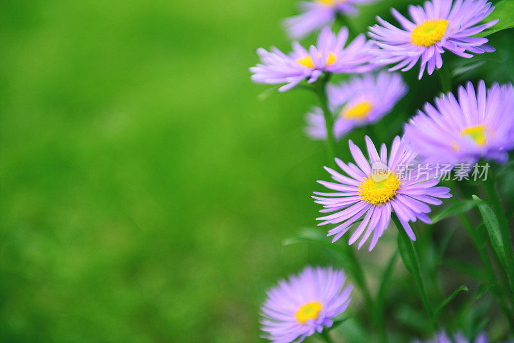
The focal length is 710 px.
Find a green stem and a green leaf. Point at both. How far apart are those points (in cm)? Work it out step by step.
Green stem: pixel (416, 271), depth ≈ 22.8 cm
Green leaf: pixel (492, 228), depth ≈ 21.8 cm
Difference across the image ≈ 2.6 cm
Depth difference = 22.8 - 21.8 = 1.0 cm
Straight-line distance = √(difference across the image² + depth difference²) = √(2.6² + 1.0²) = 2.8 cm
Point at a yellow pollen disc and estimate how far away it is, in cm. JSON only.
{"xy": [379, 187], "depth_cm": 22.0}
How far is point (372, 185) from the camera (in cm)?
22.1
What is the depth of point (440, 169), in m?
0.209
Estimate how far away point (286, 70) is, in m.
0.237
